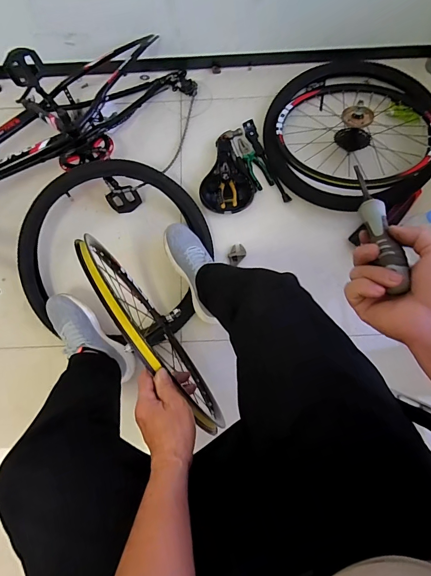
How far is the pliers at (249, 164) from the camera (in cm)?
110.0
